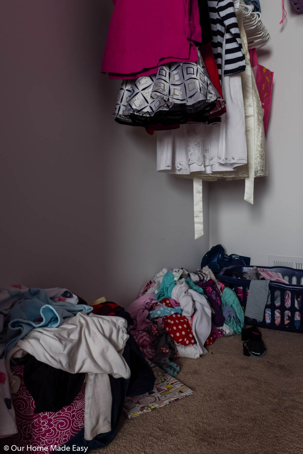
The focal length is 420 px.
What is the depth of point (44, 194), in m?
1.530
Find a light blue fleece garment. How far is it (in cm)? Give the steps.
Position in the image: (38, 314)
Opposite edges: (7, 327), (91, 306)
Apparent size = √((91 - 7)² + (327 - 306)²) = 87 px
Physical size ≈ 25.7 cm
Distance from the camera = focal length × physical size / apparent size = 420 × 25.7 / 87 = 124.1 cm
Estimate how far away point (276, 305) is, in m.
2.014
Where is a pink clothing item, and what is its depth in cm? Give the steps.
Position in the image: (155, 69)
Opposite edges: (110, 78), (196, 52)
Apparent size = √((196 - 110)² + (78 - 52)²) = 90 px
Physical size ≈ 34.3 cm
Distance from the camera = focal length × physical size / apparent size = 420 × 34.3 / 90 = 160.1 cm
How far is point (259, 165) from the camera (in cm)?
195.3
